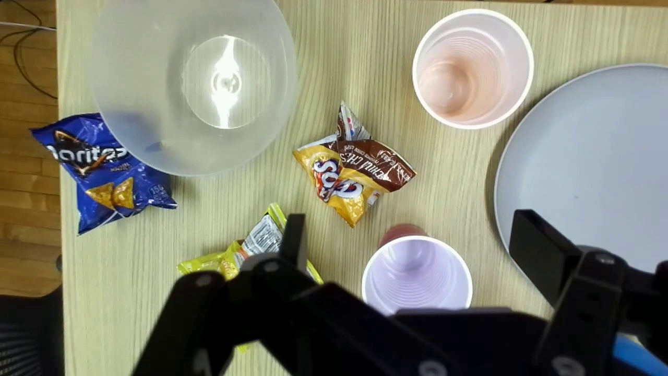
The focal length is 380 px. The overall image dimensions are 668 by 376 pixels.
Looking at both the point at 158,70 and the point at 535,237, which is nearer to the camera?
the point at 535,237

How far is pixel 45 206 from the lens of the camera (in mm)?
1439

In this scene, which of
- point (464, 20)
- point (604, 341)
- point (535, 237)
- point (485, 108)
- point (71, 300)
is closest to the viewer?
point (604, 341)

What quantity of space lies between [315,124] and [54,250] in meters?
1.493

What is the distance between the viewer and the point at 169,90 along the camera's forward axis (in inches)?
17.33

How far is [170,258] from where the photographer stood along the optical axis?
476mm

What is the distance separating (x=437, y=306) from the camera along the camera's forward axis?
0.367 meters

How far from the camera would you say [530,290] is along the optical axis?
1.421 feet

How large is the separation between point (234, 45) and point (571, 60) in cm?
36.7

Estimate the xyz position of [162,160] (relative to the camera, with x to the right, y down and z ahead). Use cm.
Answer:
(-17.4, -2.8, 38.3)

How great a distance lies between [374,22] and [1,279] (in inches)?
70.68

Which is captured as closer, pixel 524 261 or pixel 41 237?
pixel 524 261

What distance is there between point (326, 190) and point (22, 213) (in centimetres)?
157.3

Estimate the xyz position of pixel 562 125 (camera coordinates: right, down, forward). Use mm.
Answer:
(241, -67, 409)

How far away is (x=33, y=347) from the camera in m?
0.749

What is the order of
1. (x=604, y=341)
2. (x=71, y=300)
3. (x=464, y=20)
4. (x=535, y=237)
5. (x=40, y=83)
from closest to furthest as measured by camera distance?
(x=604, y=341)
(x=535, y=237)
(x=464, y=20)
(x=71, y=300)
(x=40, y=83)

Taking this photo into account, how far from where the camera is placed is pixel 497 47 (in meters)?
0.341

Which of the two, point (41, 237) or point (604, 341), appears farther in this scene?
point (41, 237)

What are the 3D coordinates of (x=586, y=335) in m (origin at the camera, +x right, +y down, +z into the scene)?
(0.052, 0.030, 0.079)

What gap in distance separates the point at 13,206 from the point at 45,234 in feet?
0.532

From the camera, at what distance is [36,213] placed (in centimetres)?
144.6

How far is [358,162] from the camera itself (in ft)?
1.229

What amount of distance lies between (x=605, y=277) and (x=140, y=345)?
0.540m
